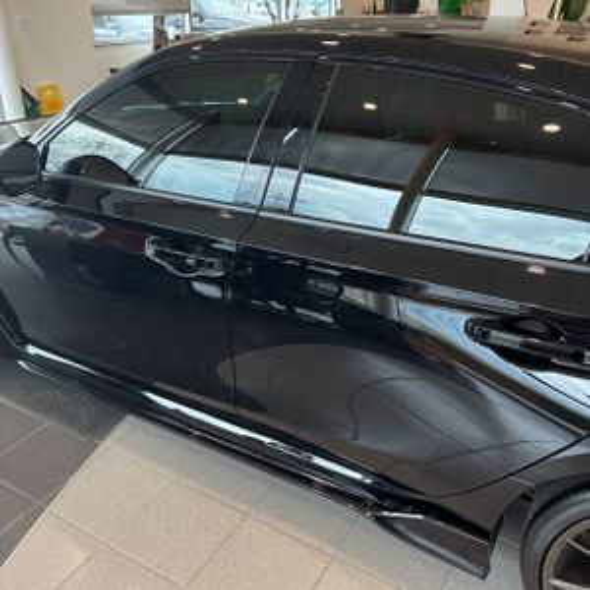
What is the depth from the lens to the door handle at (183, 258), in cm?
164.4
